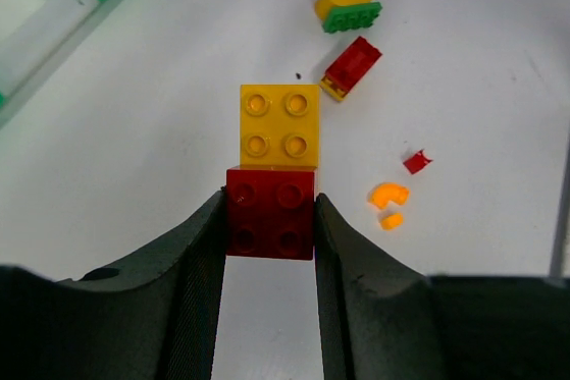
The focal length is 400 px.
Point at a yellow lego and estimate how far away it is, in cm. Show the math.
Position in the image: (280, 114)
Endpoints: (241, 125), (318, 125)
Apparent span = 318 - 241 = 77 px
True span ~ 3.0 cm
Depth = focal length * true span / apparent span = 400 * 3.0 / 77 = 15.6 cm
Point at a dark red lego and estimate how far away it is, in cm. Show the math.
Position in the image: (269, 201)
Endpoints: (269, 256), (270, 167)
Apparent span = sqrt((270 - 269)**2 + (256 - 167)**2) = 89 px
True span ~ 3.1 cm
Depth = focal length * true span / apparent span = 400 * 3.1 / 89 = 13.9 cm
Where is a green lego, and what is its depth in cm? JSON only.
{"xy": [357, 16], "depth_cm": 44.8}
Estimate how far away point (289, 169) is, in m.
0.142
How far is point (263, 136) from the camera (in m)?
0.153
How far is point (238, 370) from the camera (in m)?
0.312
